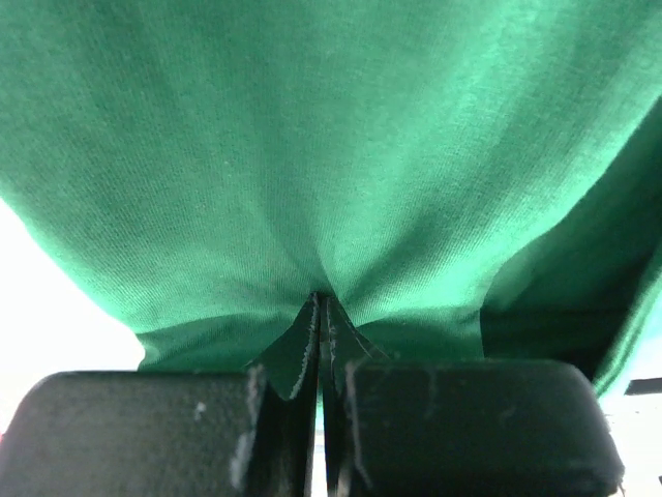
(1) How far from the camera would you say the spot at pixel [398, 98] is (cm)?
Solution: 8.8 centimeters
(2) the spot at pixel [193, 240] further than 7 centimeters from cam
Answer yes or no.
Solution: Yes
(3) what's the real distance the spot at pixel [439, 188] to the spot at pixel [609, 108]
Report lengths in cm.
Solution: 4.0 centimeters
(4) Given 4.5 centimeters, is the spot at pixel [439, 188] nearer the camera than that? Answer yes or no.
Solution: No
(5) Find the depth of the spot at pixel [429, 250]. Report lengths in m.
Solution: 0.121 meters
